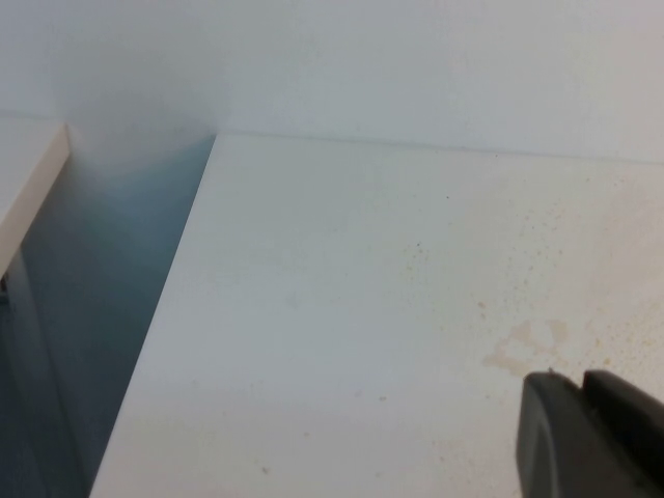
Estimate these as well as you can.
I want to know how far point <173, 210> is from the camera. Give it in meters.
0.674 meters
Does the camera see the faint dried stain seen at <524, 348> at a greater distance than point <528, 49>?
no
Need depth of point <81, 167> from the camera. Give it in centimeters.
63.3 centimeters
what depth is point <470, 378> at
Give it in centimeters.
41.1 centimeters
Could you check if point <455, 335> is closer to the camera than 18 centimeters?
no
